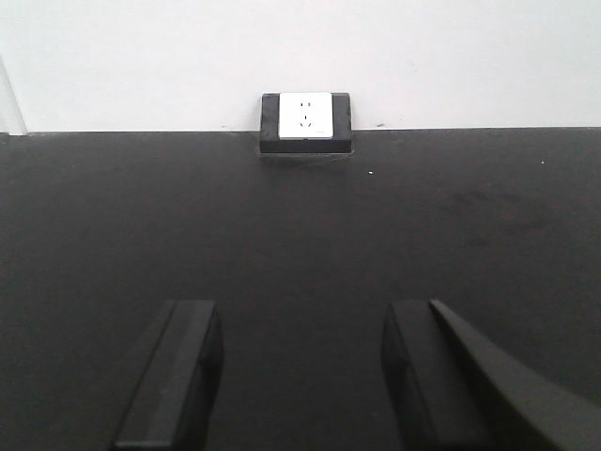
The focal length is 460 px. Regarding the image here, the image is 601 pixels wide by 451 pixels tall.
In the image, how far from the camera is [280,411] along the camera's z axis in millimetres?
371

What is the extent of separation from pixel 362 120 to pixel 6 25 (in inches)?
23.26

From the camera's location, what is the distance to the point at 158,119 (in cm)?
82.2

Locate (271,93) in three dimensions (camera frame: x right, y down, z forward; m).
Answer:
(-0.047, -0.198, 0.786)

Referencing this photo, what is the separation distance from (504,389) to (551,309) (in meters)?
0.44

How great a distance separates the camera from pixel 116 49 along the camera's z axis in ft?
2.47

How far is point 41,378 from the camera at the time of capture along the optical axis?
401 millimetres

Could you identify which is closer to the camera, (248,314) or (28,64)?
(248,314)

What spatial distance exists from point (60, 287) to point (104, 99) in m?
0.42

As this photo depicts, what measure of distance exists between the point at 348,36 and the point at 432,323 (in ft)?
2.29

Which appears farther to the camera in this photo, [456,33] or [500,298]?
[456,33]

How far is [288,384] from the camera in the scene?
1.283 ft

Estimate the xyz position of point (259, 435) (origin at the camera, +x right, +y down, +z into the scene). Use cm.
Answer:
(-3.0, 17.1, 35.5)

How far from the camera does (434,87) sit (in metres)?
0.78

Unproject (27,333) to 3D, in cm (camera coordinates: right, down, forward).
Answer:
(-25.7, 11.6, 44.3)

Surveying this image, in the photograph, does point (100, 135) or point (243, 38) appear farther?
point (100, 135)

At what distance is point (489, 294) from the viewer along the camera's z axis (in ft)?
1.56

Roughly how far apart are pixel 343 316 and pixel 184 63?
51.7cm

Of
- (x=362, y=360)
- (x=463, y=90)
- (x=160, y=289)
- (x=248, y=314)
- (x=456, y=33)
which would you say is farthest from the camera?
(x=463, y=90)

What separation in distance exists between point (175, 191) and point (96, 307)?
22.8cm

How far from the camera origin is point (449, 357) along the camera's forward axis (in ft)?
0.31

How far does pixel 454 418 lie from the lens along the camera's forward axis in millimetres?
78

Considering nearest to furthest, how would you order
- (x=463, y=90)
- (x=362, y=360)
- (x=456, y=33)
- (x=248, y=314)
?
1. (x=362, y=360)
2. (x=248, y=314)
3. (x=456, y=33)
4. (x=463, y=90)
